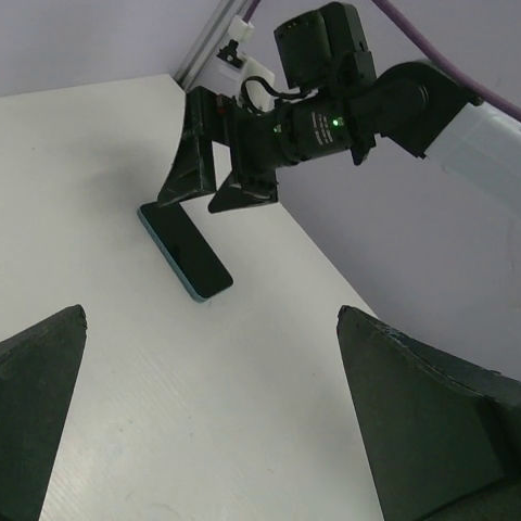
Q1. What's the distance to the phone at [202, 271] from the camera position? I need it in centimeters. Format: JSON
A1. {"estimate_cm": 54.1}

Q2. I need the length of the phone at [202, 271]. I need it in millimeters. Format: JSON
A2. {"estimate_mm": 142}

